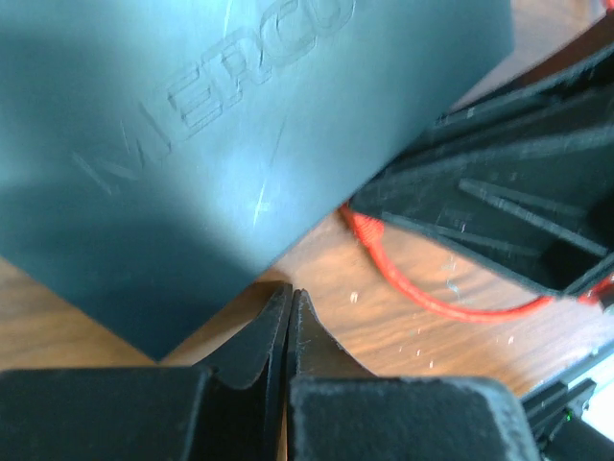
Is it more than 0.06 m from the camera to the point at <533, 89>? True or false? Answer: True.
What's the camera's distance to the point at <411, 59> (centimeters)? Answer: 11.0 cm.
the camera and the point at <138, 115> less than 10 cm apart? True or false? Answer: True.
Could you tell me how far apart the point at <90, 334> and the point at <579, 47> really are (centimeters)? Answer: 17.4 cm.
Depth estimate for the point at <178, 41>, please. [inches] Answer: 3.0 in.
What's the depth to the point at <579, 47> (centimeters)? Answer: 11.2 cm.
